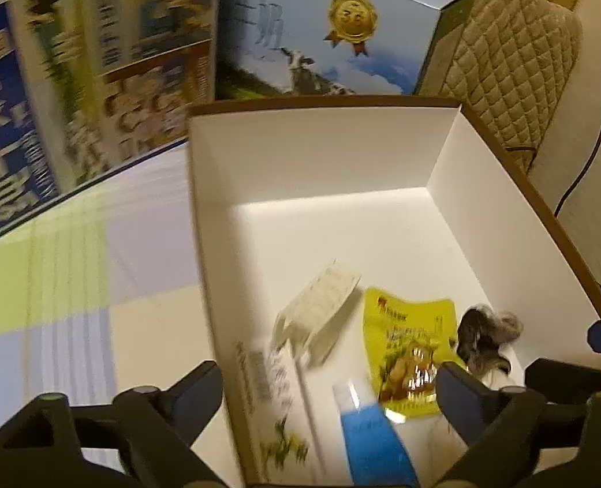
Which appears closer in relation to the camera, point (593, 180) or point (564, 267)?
point (564, 267)

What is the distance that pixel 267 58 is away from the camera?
0.412m

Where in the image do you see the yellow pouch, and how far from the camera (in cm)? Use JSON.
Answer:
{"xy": [408, 348], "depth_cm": 31.2}

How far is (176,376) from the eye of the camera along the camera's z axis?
29.7 cm

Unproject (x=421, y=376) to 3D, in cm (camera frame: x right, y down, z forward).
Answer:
(8.8, 9.7, 29.7)

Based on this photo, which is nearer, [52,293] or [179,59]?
[52,293]

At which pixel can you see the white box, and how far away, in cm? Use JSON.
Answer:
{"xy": [324, 175], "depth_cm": 39.8}

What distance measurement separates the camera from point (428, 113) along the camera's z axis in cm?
36.6

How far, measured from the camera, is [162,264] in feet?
1.168

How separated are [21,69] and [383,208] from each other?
0.354m

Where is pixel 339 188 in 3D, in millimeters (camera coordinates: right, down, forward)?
(38, -54, 416)

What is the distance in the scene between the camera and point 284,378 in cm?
27.8

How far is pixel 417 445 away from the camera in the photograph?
278 mm

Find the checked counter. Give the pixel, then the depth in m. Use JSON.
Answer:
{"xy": [24, 302], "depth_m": 0.314}

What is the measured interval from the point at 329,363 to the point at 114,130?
28.8 cm

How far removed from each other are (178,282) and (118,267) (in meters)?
0.057

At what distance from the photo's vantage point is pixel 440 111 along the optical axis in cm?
36.7

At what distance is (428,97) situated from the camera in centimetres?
35.2

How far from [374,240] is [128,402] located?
1.074 ft

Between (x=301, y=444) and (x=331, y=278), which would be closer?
(x=301, y=444)
